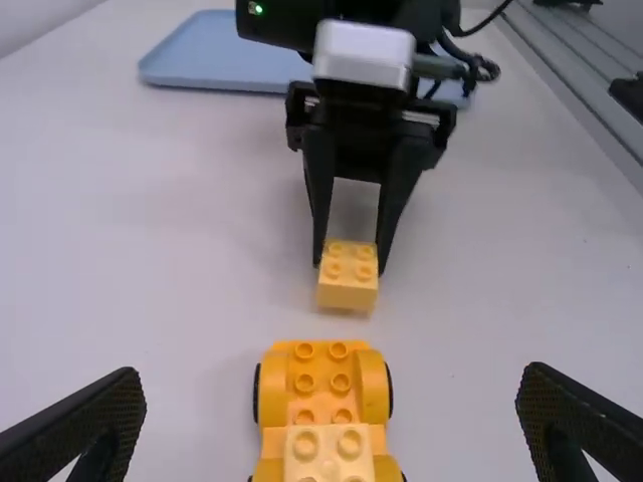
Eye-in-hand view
Input: What's the distance between the surface at <613, 312> and the surface at <0, 188>?
Output: 43.6 centimeters
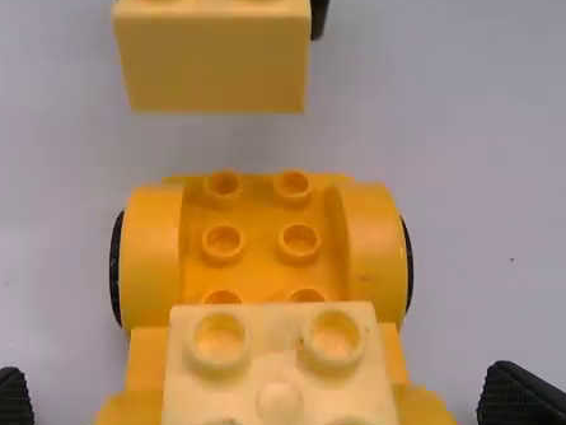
Input: What's the distance between the surface at <88, 328> and the surface at <543, 233>?
Output: 12.6 centimeters
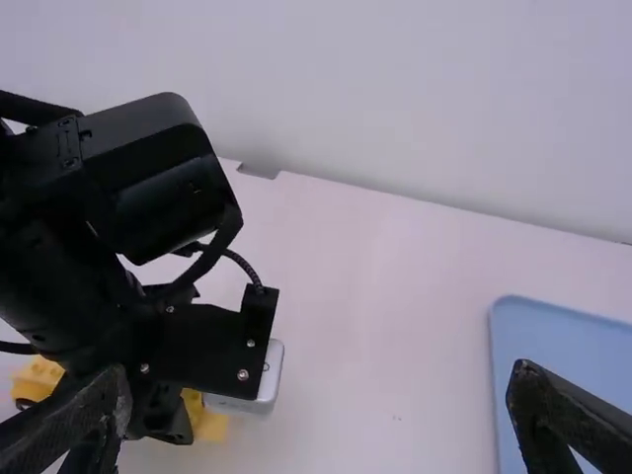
Input: What's the distance between the surface at <468, 321> and the surface at <90, 90>?
Output: 69.1 centimeters
